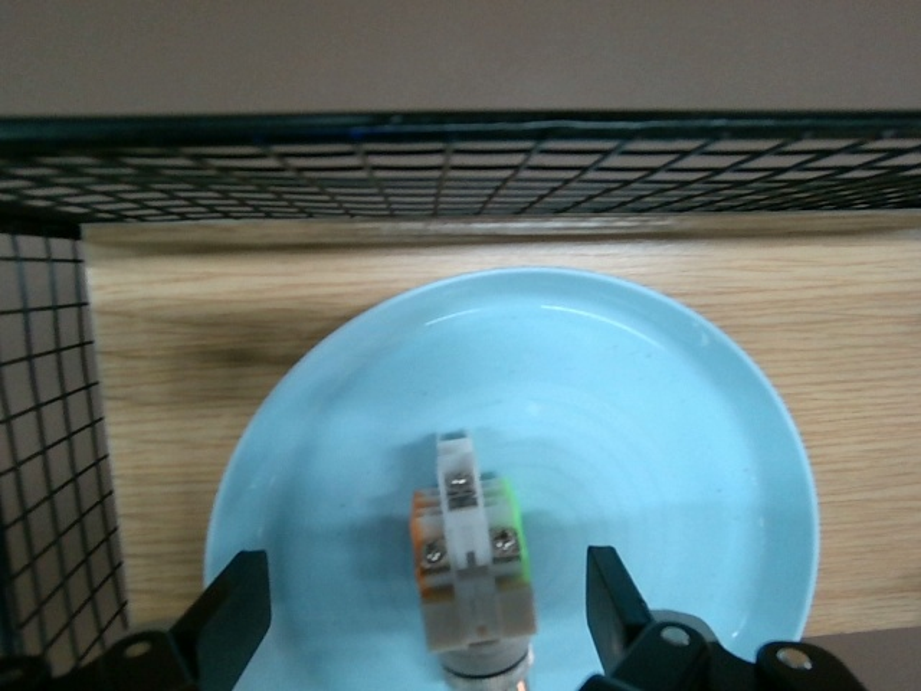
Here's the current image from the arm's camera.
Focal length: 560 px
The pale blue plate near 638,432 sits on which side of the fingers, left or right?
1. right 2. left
1.

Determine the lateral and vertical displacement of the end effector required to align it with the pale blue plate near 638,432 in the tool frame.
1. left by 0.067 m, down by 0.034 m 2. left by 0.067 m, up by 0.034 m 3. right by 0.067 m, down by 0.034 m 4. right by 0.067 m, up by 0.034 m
4.

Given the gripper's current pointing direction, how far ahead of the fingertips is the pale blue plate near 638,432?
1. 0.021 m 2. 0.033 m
1.

